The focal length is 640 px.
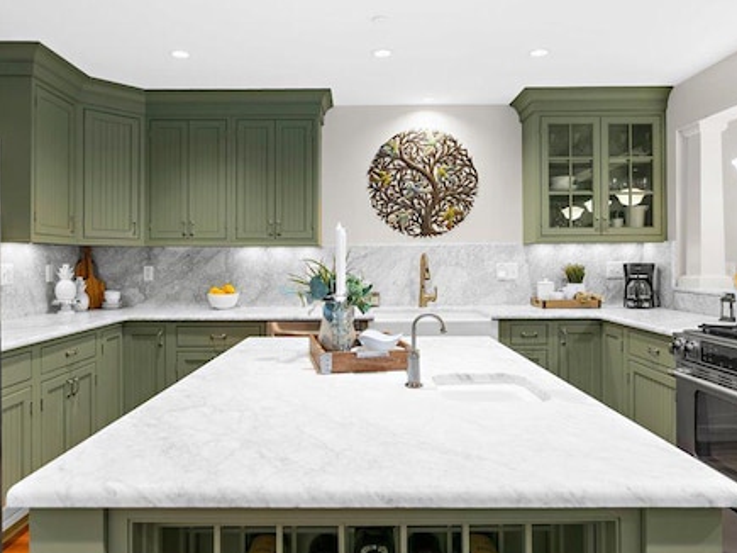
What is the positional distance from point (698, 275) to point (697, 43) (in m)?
1.56

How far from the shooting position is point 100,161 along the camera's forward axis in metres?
4.40

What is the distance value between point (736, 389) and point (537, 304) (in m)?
2.17

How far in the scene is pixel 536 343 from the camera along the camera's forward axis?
4.34 metres

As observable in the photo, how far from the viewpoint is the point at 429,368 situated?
6.66 feet

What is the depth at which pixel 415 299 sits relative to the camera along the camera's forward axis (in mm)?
5020

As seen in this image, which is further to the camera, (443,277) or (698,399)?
(443,277)

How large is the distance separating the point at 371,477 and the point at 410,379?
0.73 meters

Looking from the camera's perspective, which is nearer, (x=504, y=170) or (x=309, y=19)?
(x=309, y=19)

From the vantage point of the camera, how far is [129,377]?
4279mm

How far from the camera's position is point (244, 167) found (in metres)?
4.67

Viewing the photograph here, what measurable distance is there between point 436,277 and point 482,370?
3059mm

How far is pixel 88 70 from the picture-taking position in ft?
13.5

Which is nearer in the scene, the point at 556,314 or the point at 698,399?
the point at 698,399

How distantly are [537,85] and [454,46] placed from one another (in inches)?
43.2

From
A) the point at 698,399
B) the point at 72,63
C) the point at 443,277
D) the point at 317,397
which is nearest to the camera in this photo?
the point at 317,397

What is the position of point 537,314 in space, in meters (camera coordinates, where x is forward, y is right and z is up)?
(4.39, 1.17, -0.26)

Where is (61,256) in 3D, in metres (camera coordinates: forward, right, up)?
(4.55, -2.19, 0.14)

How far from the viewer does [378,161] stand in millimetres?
5045

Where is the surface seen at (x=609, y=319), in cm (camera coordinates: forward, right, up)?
(419, 158, -28)

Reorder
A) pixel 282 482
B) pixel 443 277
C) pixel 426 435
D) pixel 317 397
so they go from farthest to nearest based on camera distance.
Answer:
pixel 443 277
pixel 317 397
pixel 426 435
pixel 282 482

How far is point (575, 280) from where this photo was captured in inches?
191

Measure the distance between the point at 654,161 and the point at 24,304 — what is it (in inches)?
175
